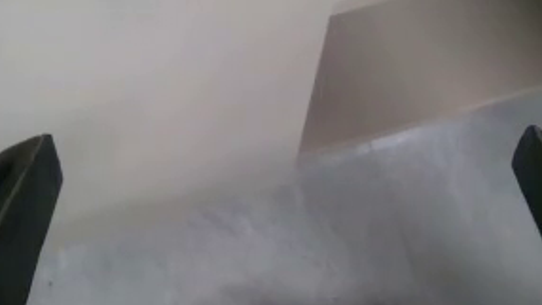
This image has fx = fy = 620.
foreground pick, the spot at pixel (69, 279) vs the spot at pixel (101, 59) - the spot at pixel (101, 59)
range to the spot at pixel (361, 50) - 689mm
farther from viewpoint the spot at pixel (4, 12) vs the spot at pixel (321, 33) - the spot at pixel (321, 33)
